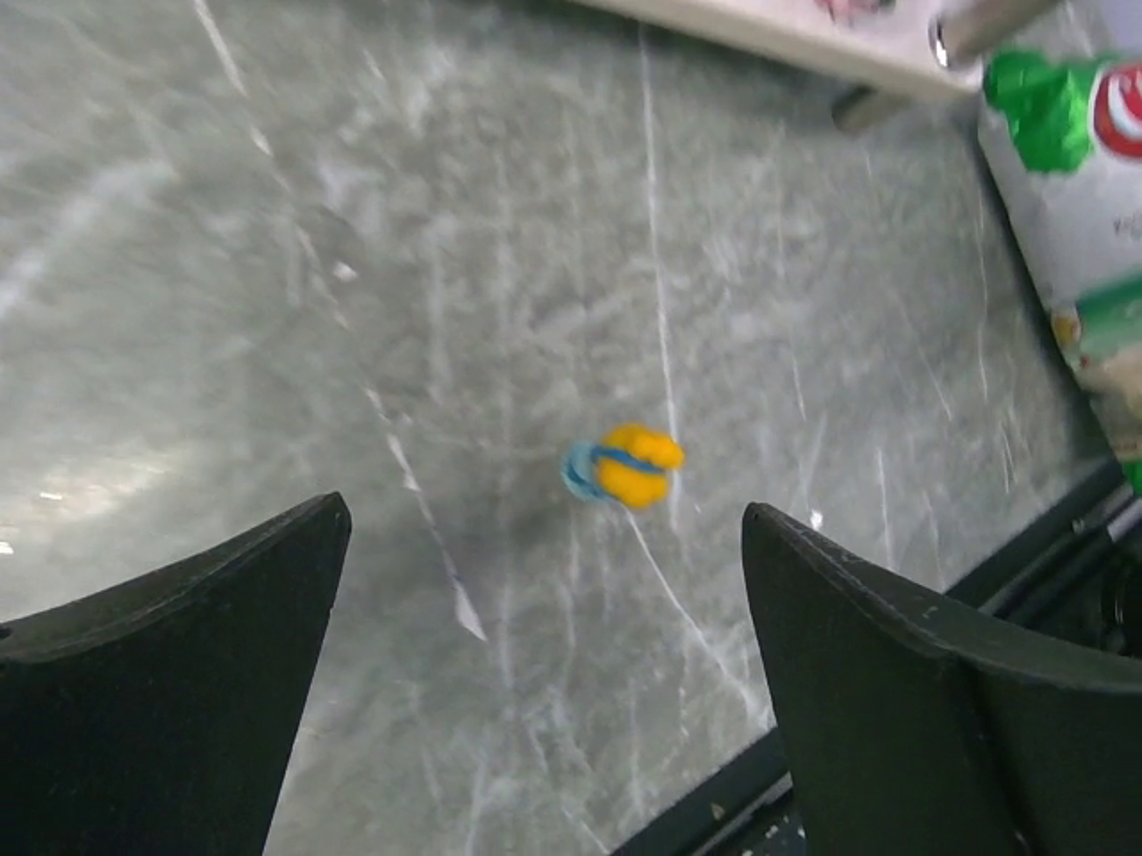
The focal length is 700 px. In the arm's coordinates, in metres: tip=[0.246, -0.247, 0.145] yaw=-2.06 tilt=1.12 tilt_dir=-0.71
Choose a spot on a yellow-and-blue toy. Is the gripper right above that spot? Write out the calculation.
Yellow-and-blue toy: at (625, 468)
Going straight down, the gripper lands at: (411, 536)
Gap right in the image ~ 0.066 m
Gap up in the image ~ 0.026 m
Image right, in the arm's axes = (cos(yaw), sin(yaw)) = (cos(-2.06), sin(-2.06)) = (-0.470, -0.883)
Image up, in the arm's axes = (-sin(yaw), cos(yaw)) = (0.883, -0.470)
Move = gap right * image right + gap up * image up = 0.066 * (-0.470, -0.883) + 0.026 * (0.883, -0.470) = (-0.008, -0.070) m
Target = tip + move = (0.246, -0.247) + (-0.008, -0.070) = (0.238, -0.317) m
Length of the move = sqrt((-0.008)**2 + (-0.070)**2) = 0.070 m
Lined up (within 0.02 m)? 0.070 >= 0.02, so no
